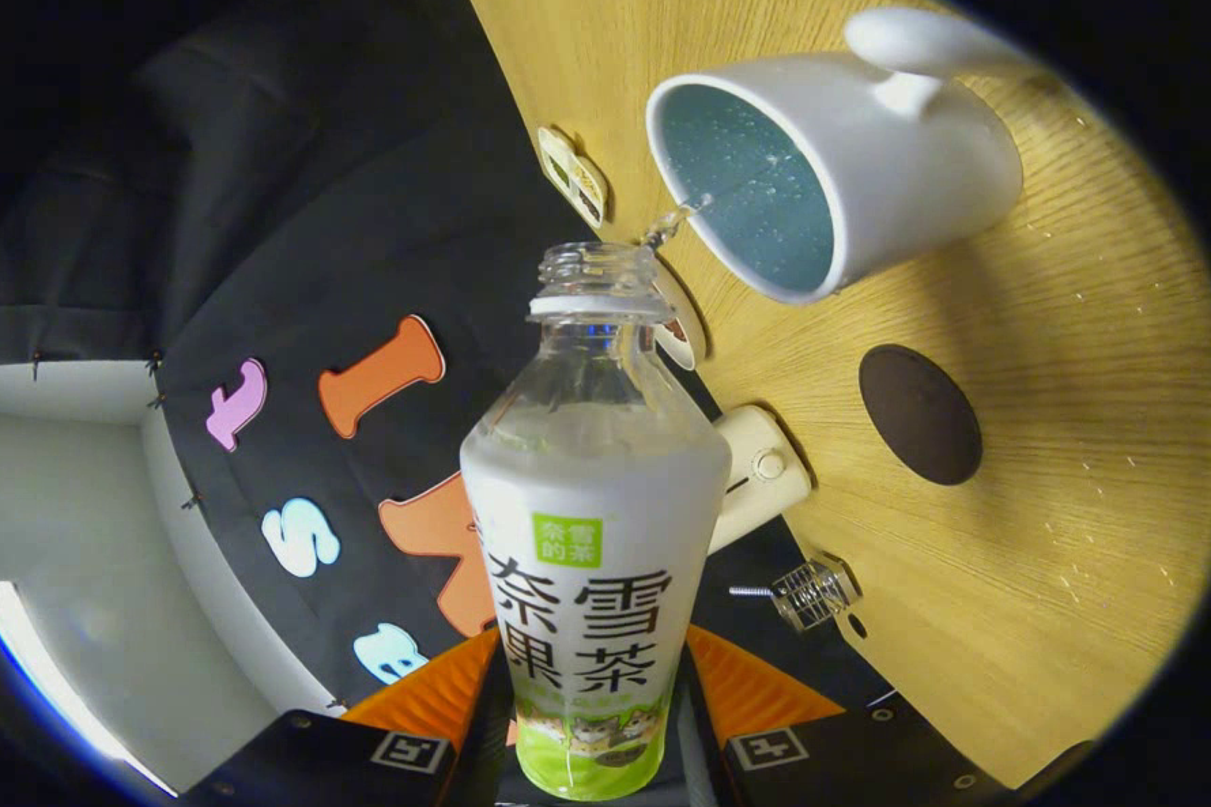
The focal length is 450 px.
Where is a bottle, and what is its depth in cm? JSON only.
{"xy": [596, 455], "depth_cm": 7.9}
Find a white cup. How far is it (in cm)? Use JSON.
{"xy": [844, 149], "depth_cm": 5.4}
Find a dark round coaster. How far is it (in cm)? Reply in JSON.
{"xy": [916, 404], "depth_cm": 19.9}
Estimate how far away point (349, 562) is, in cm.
82.9
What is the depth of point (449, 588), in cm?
79.4
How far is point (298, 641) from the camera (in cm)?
91.5
